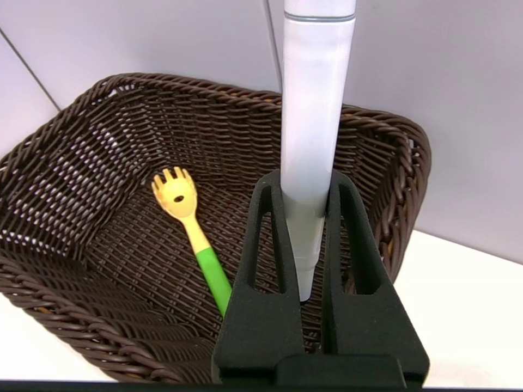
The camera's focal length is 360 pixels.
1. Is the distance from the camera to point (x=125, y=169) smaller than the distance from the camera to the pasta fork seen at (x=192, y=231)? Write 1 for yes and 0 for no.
0
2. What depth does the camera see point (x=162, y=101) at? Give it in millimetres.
approximately 309 millimetres
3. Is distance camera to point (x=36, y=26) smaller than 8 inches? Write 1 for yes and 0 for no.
0
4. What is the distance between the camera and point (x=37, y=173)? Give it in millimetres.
approximately 288 millimetres
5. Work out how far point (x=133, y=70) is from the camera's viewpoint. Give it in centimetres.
approximately 33.7 centimetres
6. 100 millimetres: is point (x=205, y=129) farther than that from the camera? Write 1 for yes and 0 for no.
1
